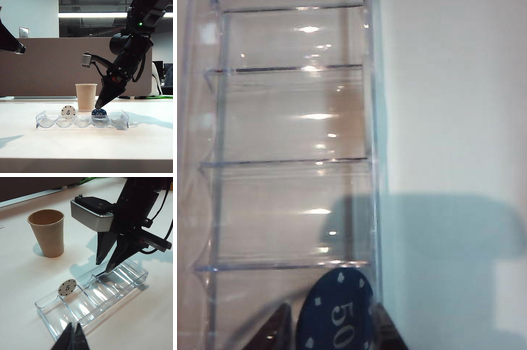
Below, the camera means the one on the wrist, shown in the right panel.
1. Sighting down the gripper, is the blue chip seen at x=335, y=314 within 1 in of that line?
yep
